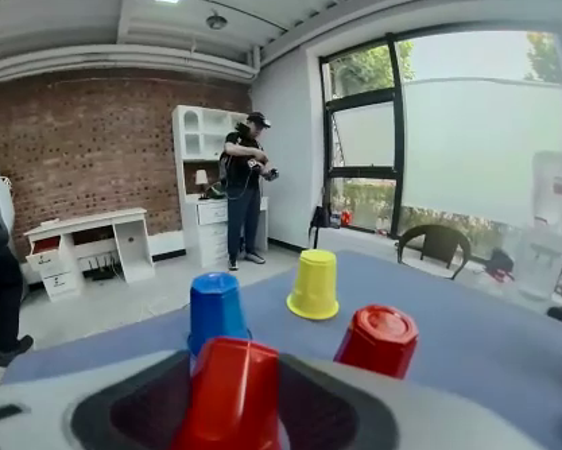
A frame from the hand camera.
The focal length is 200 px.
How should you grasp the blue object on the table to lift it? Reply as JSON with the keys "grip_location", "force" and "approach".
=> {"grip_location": "opposite sides of the body", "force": "gentle, so the thin plastic isn't crushed", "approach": "slowly, without knocking over its neighbours"}
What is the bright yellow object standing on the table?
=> An upside-down plastic cup
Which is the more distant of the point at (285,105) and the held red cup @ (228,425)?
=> The point at (285,105).
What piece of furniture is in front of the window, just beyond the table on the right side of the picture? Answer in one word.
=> Chair
